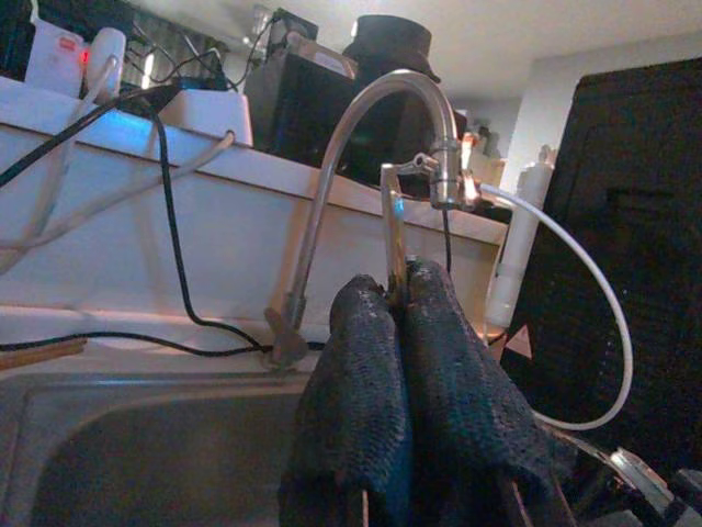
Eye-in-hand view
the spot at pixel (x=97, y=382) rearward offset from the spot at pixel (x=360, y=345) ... 0.321 m.
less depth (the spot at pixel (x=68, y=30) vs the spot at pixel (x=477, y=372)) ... The spot at pixel (x=477, y=372).
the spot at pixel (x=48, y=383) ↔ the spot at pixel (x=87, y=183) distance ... 0.176 m.
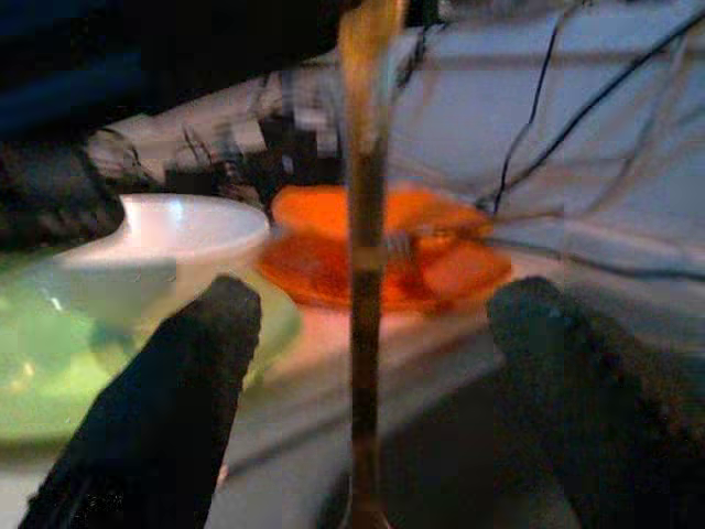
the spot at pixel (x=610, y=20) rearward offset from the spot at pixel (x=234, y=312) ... 0.293 m.
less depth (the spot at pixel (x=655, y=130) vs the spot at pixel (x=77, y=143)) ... The spot at pixel (x=77, y=143).
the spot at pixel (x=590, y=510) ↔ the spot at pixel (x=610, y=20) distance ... 0.440 m.
